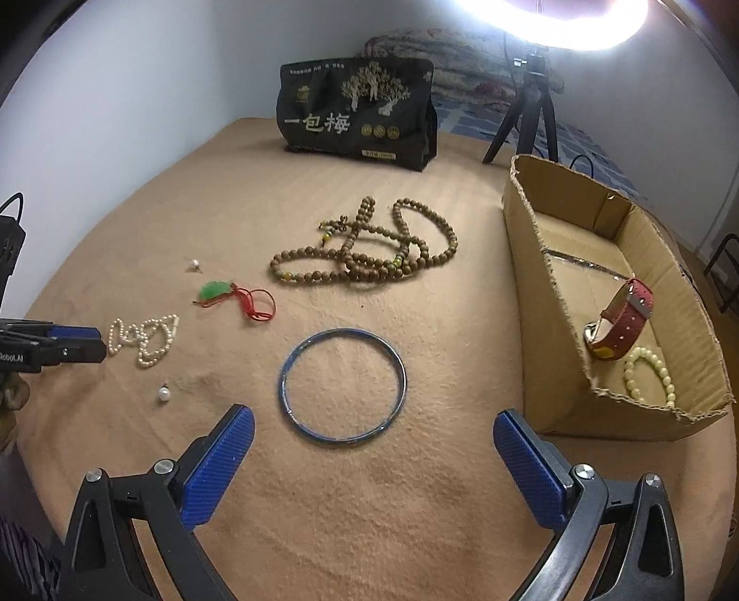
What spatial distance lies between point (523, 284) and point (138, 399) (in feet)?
0.929

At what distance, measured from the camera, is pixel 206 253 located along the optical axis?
0.238 m

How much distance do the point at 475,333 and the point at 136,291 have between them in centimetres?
29.7

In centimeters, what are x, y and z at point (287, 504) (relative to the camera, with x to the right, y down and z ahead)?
(-4.1, 9.9, 11.2)

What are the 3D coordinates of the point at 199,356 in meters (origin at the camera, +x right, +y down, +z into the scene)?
(-0.115, 0.036, 0.168)

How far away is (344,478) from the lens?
122 millimetres

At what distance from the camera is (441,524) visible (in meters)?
0.105

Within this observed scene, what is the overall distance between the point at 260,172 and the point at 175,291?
0.223 metres

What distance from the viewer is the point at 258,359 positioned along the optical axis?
16.6cm

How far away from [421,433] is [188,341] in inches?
6.55

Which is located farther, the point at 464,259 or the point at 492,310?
the point at 464,259

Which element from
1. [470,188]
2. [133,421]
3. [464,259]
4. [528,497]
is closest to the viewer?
[528,497]

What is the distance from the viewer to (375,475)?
12.3 centimetres

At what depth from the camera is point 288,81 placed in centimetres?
33.3

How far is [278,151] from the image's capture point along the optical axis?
1.346 feet

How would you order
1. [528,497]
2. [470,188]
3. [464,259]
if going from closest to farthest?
[528,497]
[464,259]
[470,188]

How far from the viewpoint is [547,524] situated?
0.170 ft

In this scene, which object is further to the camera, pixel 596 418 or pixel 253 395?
pixel 253 395

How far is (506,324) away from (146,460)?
254 millimetres

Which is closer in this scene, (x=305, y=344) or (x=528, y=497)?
(x=528, y=497)

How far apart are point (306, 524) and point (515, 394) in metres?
0.135

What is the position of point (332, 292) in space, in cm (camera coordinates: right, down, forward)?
(-2.6, -0.5, 20.0)

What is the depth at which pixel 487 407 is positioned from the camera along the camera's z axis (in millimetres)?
144
